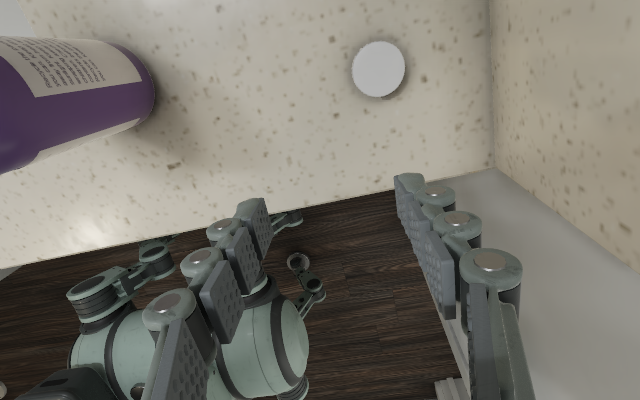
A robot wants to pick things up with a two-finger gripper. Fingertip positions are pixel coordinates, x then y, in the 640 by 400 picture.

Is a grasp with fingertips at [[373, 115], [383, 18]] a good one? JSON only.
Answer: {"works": true}

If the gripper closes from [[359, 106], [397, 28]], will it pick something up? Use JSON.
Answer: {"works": true}

